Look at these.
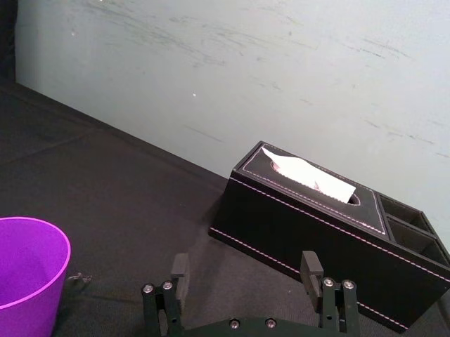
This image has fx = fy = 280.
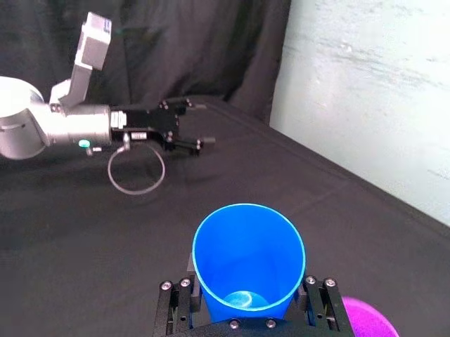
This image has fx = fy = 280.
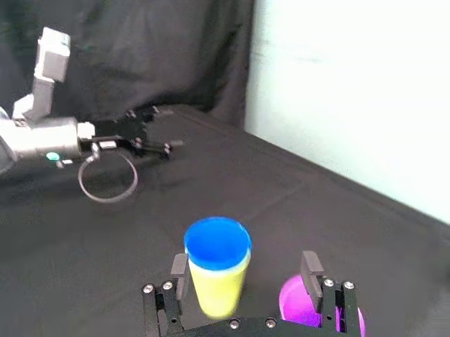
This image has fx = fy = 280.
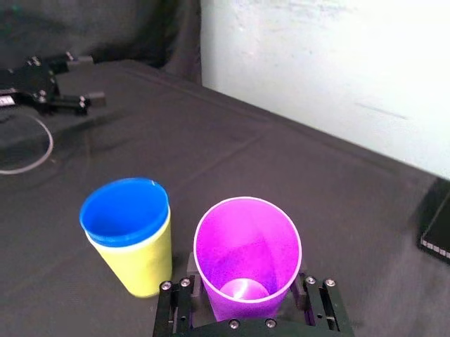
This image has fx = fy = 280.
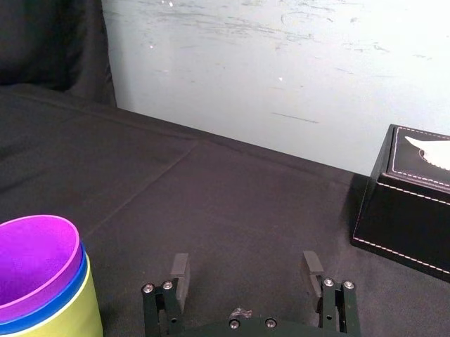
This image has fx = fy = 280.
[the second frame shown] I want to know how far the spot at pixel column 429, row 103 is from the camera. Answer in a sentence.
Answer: The range from the camera to the spot at pixel column 429, row 103 is 0.641 meters.
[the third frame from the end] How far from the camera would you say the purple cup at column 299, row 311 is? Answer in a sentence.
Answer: The purple cup at column 299, row 311 appears at a camera distance of 0.263 meters.
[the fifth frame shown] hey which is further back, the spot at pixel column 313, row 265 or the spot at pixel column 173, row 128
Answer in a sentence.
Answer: Ranking the spot at pixel column 313, row 265 and the spot at pixel column 173, row 128 by depth, the farther comes out as the spot at pixel column 173, row 128.
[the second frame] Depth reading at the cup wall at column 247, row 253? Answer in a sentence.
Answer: The cup wall at column 247, row 253 has a depth from the camera of 0.188 meters.
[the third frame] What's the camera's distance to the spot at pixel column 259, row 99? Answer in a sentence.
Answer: The spot at pixel column 259, row 99 is at a depth of 1.038 meters.
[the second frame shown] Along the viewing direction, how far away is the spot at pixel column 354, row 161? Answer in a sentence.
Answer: The spot at pixel column 354, row 161 lies at roughly 0.848 meters from the camera.
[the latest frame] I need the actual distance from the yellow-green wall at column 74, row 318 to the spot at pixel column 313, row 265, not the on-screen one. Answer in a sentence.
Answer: As the crow flies, the yellow-green wall at column 74, row 318 to the spot at pixel column 313, row 265 is 0.143 meters.
